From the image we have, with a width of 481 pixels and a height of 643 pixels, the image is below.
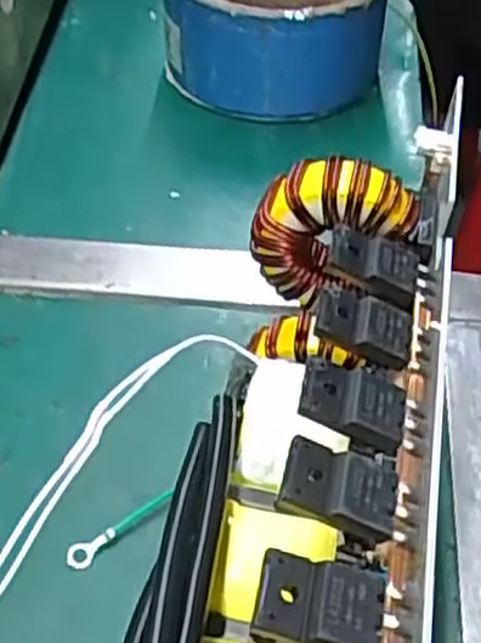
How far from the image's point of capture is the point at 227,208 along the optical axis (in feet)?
1.413

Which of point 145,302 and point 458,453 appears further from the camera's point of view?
point 145,302

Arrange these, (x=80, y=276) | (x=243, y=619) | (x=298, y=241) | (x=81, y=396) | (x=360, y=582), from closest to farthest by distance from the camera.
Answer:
1. (x=360, y=582)
2. (x=243, y=619)
3. (x=298, y=241)
4. (x=81, y=396)
5. (x=80, y=276)

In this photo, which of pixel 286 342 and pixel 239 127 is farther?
pixel 239 127

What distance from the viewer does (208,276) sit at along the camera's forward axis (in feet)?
1.283

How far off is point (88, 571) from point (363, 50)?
1.031ft

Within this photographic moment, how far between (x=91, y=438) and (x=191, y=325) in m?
0.147

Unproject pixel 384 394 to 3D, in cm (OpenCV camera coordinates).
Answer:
(3.1, 1.6, 18.6)

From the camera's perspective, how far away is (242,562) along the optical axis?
0.210 m

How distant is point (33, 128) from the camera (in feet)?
1.549

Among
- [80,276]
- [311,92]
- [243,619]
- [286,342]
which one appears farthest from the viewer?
[311,92]

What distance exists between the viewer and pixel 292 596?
6.06 inches

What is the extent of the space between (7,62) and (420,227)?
28.5 cm

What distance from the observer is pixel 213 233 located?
41.2 cm

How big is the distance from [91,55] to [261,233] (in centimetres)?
32.2

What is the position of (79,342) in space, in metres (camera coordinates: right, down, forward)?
(-0.067, 0.009, 0.376)

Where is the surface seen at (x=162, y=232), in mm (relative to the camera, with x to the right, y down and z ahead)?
(-36, -41, 416)

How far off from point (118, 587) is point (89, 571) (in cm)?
1.1

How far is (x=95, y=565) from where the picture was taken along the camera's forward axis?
302 mm

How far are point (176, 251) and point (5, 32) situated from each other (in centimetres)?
15.0

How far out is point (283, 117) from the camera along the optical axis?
485 millimetres

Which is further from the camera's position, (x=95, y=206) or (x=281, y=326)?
(x=95, y=206)

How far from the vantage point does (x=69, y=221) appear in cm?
42.5
